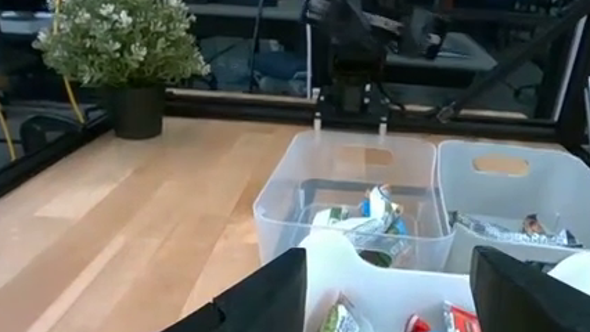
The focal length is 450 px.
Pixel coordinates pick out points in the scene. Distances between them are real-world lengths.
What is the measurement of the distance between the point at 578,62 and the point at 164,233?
657mm

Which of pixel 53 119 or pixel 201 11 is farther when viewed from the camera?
pixel 201 11

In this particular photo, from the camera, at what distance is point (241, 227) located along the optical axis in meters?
0.447

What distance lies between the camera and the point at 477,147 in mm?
446

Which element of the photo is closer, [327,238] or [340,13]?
[327,238]

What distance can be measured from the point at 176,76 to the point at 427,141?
388 millimetres

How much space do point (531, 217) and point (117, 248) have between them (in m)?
0.383

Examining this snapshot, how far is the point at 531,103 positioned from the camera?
785mm

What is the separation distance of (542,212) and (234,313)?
466 millimetres

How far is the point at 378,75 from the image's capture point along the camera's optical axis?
72.1 centimetres

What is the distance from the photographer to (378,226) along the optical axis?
0.377 metres

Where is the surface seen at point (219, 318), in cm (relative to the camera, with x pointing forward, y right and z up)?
(6.9, -1.1, -2.4)

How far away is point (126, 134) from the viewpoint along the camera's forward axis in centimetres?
66.9

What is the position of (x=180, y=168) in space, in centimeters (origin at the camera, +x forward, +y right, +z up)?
(57.8, -14.1, -0.3)

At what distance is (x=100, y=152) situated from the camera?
62.0 centimetres

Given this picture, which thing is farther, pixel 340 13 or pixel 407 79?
pixel 407 79

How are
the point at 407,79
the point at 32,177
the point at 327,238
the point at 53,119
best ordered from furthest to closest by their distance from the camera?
the point at 407,79, the point at 53,119, the point at 32,177, the point at 327,238

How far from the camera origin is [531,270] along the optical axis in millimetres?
84

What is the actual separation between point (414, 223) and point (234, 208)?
0.626ft

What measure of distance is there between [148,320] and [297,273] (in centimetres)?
27.3

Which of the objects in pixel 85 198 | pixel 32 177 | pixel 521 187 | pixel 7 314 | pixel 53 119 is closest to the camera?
pixel 7 314

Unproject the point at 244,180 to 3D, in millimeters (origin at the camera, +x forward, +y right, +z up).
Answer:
(552, -60, -18)

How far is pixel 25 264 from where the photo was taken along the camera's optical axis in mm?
386
